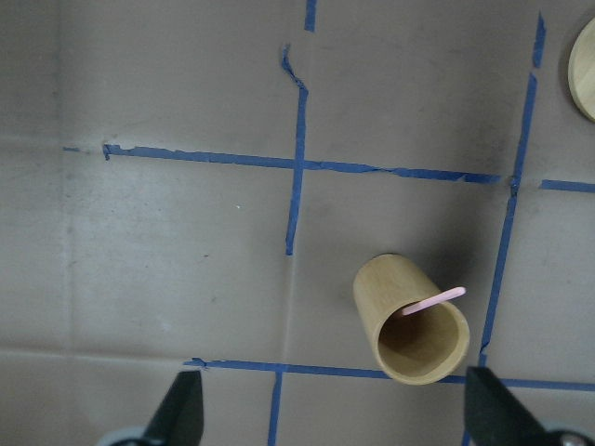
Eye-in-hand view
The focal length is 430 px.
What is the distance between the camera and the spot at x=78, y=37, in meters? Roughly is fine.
About 0.43 m from the camera.
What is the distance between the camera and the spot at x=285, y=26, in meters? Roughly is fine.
About 0.43 m from the camera.
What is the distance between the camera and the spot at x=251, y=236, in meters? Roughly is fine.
About 0.48 m from the camera.
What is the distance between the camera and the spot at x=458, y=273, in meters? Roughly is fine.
About 0.49 m from the camera.
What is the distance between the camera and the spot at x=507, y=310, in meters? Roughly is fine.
About 0.50 m from the camera.
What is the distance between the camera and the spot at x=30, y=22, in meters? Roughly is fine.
About 0.43 m from the camera.
